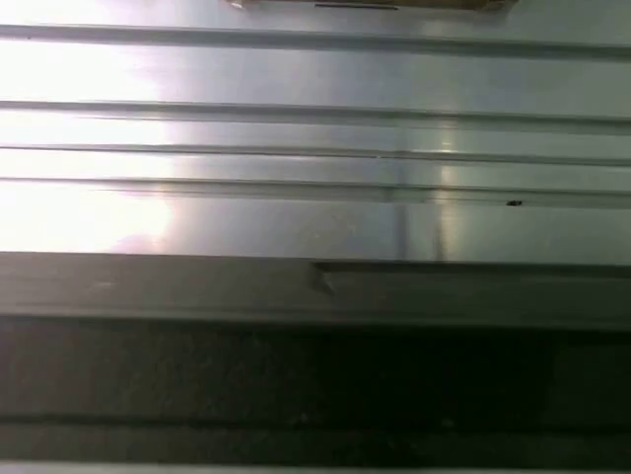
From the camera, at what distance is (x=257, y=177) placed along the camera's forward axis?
0.687 ft

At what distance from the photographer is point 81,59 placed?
20.3 cm

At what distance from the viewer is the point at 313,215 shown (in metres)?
0.211

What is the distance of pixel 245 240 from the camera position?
209 mm

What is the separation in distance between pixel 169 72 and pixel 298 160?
0.081m

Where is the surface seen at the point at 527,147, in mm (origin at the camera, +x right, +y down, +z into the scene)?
(116, -51, 211)

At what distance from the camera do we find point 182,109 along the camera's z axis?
20.5cm

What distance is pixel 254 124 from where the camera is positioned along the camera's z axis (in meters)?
0.207

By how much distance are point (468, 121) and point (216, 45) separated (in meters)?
0.140

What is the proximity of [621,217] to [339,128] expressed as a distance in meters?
0.164

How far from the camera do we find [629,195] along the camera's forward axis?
21.4cm

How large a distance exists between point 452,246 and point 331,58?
11.9 centimetres

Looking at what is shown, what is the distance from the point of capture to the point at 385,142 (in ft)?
0.686

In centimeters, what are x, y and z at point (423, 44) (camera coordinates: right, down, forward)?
(5.8, -10.4, 20.6)

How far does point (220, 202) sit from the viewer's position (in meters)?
0.210

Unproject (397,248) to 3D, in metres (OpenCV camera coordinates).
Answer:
(0.045, 0.004, 0.211)

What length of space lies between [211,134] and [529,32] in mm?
178

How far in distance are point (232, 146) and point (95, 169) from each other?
7.4cm
